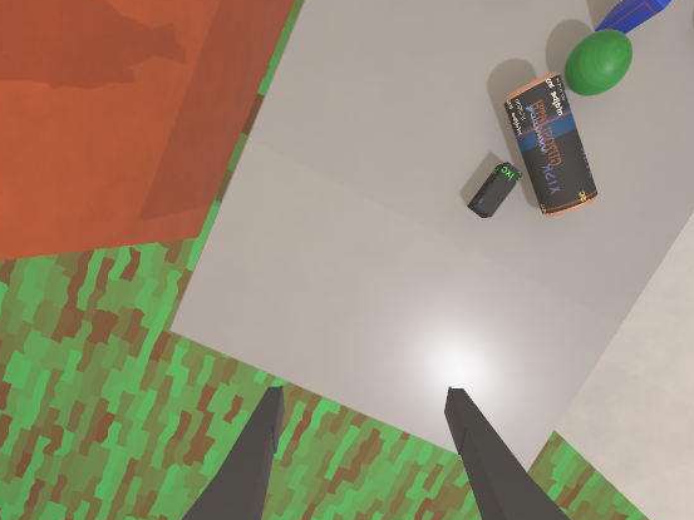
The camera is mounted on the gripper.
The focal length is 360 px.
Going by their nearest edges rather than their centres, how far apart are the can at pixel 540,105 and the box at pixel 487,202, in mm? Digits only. 8
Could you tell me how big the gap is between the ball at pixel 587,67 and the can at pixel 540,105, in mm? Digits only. 13
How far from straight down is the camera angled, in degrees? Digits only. 6
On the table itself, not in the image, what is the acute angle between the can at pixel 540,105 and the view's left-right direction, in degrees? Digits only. 65
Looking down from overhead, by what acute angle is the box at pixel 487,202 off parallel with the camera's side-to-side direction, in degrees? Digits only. 55
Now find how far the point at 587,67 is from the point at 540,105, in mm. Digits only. 58
